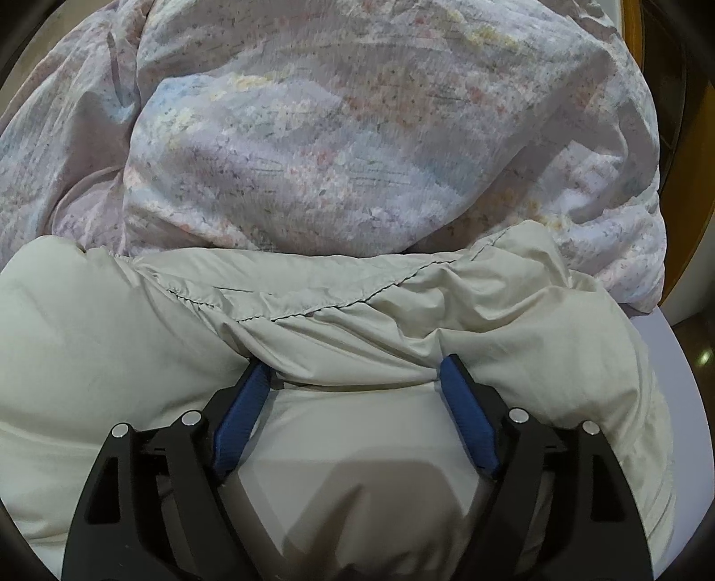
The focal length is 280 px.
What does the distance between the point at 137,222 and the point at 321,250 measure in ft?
0.42

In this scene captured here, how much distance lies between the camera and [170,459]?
51 mm

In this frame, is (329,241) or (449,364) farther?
(329,241)

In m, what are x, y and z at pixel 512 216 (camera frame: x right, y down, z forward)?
(0.104, -0.049, 0.159)

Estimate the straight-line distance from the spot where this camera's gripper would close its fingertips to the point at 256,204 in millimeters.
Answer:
100

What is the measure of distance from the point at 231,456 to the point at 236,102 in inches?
6.79

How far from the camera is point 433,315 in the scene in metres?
0.11

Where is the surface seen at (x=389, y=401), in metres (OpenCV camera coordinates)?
(0.014, 0.046, 0.107)

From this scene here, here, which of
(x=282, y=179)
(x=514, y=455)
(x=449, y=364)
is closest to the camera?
(x=514, y=455)

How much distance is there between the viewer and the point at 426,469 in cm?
7.5

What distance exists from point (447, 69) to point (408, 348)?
0.14 m

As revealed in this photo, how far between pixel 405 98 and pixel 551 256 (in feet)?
0.35

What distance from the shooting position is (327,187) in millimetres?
138

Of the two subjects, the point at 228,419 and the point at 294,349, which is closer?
the point at 228,419

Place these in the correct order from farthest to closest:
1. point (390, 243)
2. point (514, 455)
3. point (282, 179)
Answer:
1. point (390, 243)
2. point (282, 179)
3. point (514, 455)

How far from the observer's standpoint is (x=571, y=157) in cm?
13.0

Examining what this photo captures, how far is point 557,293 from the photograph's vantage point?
0.09 m

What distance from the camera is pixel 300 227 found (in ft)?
0.48

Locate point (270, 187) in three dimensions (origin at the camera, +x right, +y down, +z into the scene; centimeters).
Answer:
(-4.5, -5.4, 13.4)

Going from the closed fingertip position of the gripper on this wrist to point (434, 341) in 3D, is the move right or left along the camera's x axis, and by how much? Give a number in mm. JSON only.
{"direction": "right", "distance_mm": 32}

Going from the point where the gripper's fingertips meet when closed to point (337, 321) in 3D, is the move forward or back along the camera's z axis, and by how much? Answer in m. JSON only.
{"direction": "back", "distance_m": 0.019}

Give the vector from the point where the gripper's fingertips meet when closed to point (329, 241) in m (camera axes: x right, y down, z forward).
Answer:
(-0.016, -0.064, 0.024)

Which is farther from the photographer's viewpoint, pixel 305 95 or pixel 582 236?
pixel 582 236

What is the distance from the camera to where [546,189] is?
5.69 inches

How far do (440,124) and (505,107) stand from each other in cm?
3.8

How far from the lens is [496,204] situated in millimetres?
155

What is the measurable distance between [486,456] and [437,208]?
12.5cm
